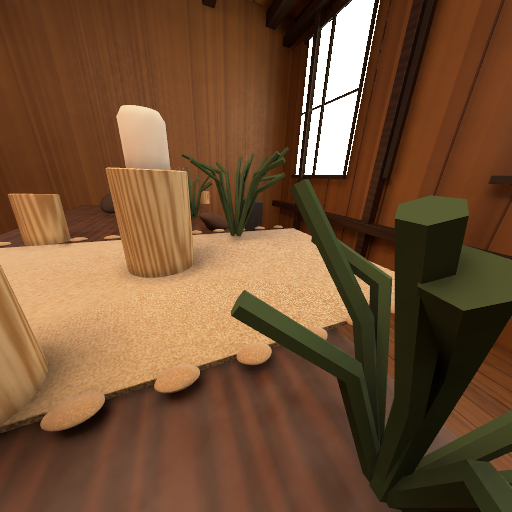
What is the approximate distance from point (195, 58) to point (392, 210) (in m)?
3.227

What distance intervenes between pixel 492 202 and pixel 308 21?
3.064 metres

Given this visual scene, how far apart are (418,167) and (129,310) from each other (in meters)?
2.318

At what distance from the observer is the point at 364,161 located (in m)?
2.195

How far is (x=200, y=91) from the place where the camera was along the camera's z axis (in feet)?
9.369

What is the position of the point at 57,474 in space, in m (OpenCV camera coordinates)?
(-0.194, 0.213, 0.193)

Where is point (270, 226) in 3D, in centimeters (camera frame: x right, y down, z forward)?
(30.0, -61.0, 408.6)

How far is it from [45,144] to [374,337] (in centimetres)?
383.5

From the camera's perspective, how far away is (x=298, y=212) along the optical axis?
3129mm

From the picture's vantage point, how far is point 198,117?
2.956 m

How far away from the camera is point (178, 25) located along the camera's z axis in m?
2.531

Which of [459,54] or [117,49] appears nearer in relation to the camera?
[459,54]

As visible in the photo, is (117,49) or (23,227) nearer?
(23,227)

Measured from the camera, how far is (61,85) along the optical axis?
2.334 m

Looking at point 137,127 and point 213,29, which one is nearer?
point 137,127

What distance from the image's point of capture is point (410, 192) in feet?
5.937

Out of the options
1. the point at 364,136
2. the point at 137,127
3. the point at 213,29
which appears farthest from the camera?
the point at 213,29

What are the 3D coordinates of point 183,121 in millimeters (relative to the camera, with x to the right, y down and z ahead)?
(-1065, -1977, 2904)

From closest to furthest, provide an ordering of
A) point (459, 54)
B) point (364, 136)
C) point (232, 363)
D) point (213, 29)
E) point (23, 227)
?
point (232, 363) → point (23, 227) → point (459, 54) → point (364, 136) → point (213, 29)

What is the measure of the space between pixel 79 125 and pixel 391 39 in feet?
11.710

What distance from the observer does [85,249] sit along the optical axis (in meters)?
0.710

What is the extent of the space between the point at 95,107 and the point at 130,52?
80.3cm

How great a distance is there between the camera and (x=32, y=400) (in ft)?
0.793
